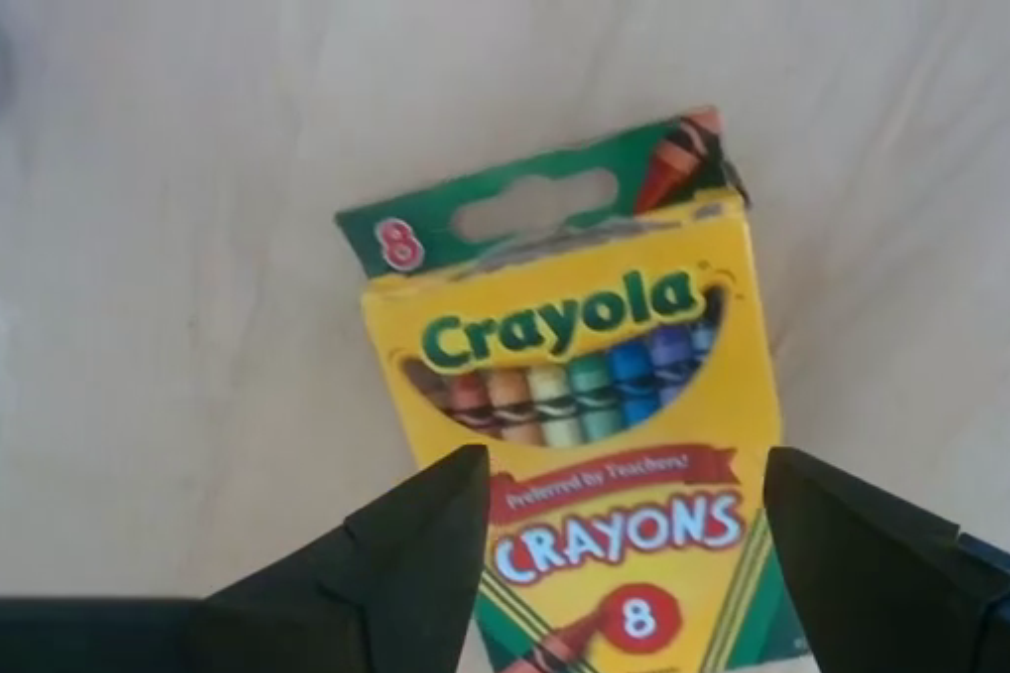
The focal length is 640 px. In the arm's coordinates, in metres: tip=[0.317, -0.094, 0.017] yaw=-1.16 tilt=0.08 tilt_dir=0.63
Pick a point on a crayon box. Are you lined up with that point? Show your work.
Crayon box: pixel (582, 415)
Spot straight below the gripper: (626, 472)
Gap right in the image ≈ -0.008 m
Gap up in the image ≈ 0.010 m
Image right, in the arm's axes = (cos(yaw), sin(yaw)) = (cos(-1.16), sin(-1.16)) = (0.399, -0.917)
Image up, in the arm's axes = (-sin(yaw), cos(yaw)) = (0.917, 0.399)
Move = gap right × image right + gap up × image up = -0.008 × (0.399, -0.917) + 0.010 × (0.917, 0.399) = (0.006, 0.011) m
Goal = tip + move = (0.317, -0.094) + (0.006, 0.011) = (0.323, -0.083) m
Length of the move = √(0.006² + 0.011²) = 0.013 m
Lined up (within 0.02 m)? 0.013 < 0.02, so yes
